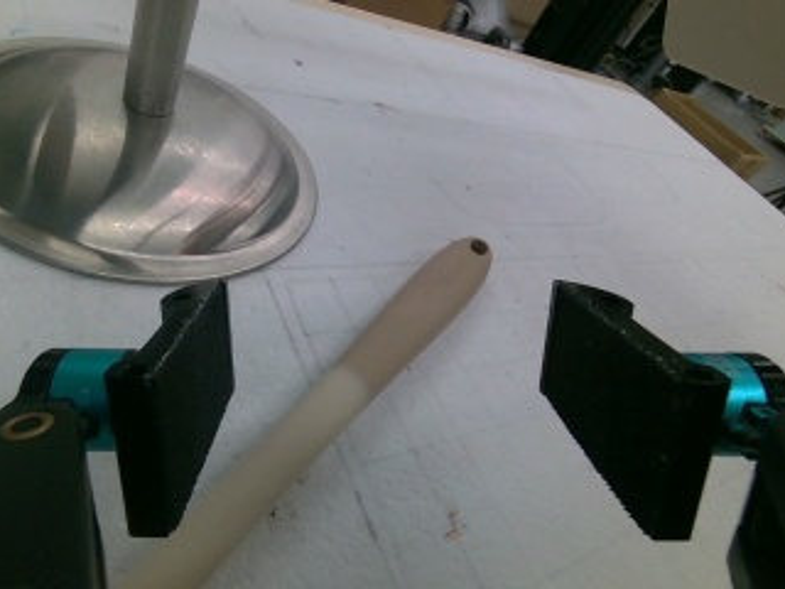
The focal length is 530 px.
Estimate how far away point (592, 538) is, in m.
0.168
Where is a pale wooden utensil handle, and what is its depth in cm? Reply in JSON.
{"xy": [440, 288], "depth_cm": 20.0}
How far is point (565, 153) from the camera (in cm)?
39.6
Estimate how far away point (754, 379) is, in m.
0.074
